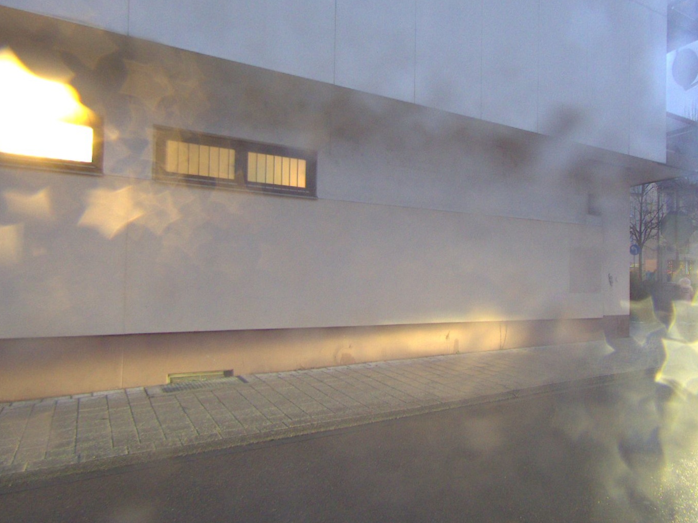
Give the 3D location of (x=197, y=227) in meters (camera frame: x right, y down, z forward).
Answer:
(-1.95, -0.42, 6.79)

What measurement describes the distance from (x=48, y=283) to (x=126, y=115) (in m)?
2.12

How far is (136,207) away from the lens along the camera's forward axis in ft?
21.3

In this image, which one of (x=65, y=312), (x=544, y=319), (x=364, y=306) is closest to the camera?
(x=65, y=312)

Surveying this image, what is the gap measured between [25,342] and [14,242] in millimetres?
1076

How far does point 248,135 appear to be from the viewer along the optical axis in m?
7.15

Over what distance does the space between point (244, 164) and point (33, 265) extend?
8.93ft

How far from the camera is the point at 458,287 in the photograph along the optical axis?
8.68 m

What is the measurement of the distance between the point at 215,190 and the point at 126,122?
4.17 feet

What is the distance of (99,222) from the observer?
6.32 metres

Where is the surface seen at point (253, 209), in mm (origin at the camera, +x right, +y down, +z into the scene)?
(-1305, -695, 7143)

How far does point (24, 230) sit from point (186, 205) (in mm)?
1730

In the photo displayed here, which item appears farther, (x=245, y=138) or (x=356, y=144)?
(x=356, y=144)

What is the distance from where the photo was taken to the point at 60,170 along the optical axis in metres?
6.15

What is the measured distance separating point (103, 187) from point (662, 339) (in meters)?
10.1

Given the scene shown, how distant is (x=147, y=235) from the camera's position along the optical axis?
655 centimetres

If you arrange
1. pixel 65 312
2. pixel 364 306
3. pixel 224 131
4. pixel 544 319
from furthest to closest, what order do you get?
pixel 544 319
pixel 364 306
pixel 224 131
pixel 65 312

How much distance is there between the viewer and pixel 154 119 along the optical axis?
6.66 meters

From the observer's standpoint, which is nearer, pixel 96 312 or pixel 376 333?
pixel 96 312

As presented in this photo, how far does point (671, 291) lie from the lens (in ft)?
43.6

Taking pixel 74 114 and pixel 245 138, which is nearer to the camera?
pixel 74 114

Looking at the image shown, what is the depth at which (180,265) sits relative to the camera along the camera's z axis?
6702 mm

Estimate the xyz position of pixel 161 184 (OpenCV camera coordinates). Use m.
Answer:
(-2.34, -0.94, 6.62)
